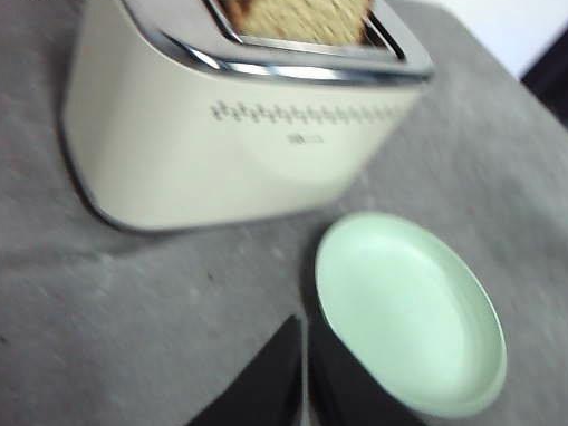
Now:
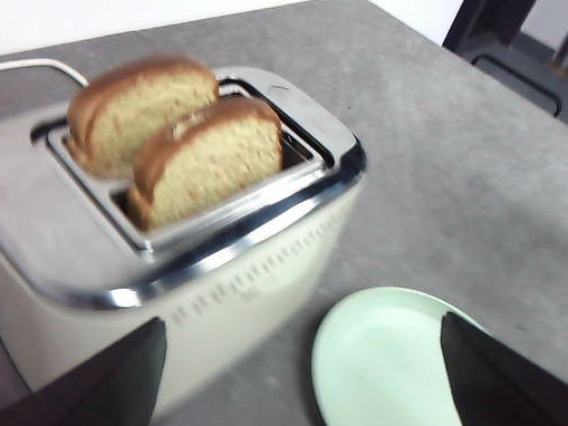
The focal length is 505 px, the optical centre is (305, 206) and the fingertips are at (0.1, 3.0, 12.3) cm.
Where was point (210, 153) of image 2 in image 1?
out of view
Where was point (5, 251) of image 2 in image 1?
out of view
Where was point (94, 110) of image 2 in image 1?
out of view
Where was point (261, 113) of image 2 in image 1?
out of view
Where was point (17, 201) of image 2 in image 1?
out of view
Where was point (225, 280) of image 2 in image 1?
[285, 103]
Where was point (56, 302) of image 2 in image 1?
[150, 40]
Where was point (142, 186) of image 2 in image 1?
out of view
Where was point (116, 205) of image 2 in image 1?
[219, 4]
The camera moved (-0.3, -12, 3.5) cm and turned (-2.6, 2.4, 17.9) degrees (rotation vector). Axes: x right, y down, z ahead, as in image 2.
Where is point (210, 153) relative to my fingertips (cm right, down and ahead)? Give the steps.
Same point in image 1: out of view, so can't triangulate
Depth by eye ≈ 29.8 cm
Right of the camera = (x − centre x) × depth ÷ focal length = (210 − 305) × 29.8 ÷ 505 = -5.6 cm
Down from the camera = (y − centre y) × depth ÷ focal length = (153 − 206) × 29.8 ÷ 505 = -3.1 cm
Offset = (right, down, depth) − fingertips = (-5.6, -3.1, 29.8) − (0.1, 3.0, 12.3) = (-5.7, -6.1, 17.5) cm
Between the fingers? no
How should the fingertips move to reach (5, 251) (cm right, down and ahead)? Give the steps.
Same point in image 1: out of view, so can't triangulate
Depth by eye ≈ 25.4 cm
Right of the camera = (x − centre x) × depth ÷ focal length = (5 − 305) × 25.4 ÷ 505 = -15.1 cm
Down from the camera = (y − centre y) × depth ÷ focal length = (251 − 206) × 25.4 ÷ 505 = 2.3 cm
Offset = (right, down, depth) − fingertips = (-15.1, 2.3, 25.4) − (0.1, 3.0, 12.3) = (-15.2, -0.7, 13.1) cm
Between the fingers? no
